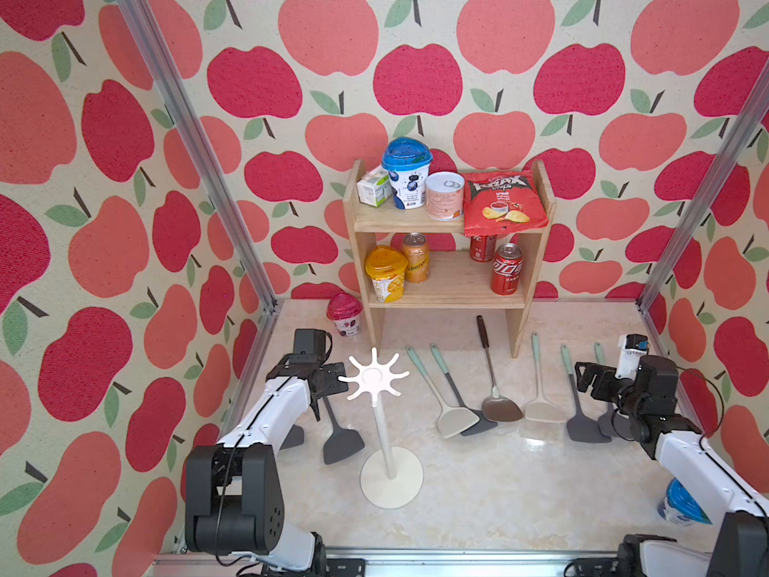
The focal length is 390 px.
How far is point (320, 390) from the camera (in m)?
0.702
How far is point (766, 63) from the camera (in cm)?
77.6
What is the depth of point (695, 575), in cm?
51.7
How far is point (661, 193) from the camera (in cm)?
100.2
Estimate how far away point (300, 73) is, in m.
0.804
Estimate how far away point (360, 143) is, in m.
0.912
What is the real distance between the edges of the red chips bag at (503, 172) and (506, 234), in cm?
15.7
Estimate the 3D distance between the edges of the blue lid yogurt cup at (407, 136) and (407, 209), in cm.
13.4
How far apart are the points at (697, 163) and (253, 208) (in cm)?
110.2
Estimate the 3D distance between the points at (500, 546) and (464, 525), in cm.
8.1
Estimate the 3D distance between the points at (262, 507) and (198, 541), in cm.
8.3
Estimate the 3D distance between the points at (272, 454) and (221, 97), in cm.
78.5
